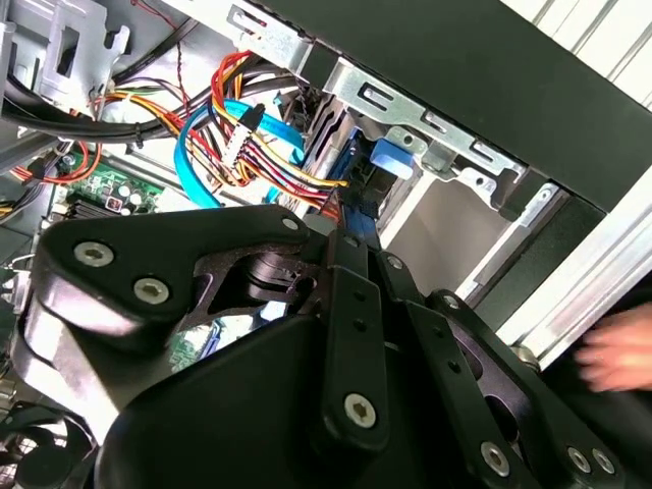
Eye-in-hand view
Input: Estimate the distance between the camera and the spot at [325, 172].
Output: 6.7 in.
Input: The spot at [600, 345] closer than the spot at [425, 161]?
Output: Nope.
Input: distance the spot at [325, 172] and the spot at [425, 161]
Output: 1.6 in.
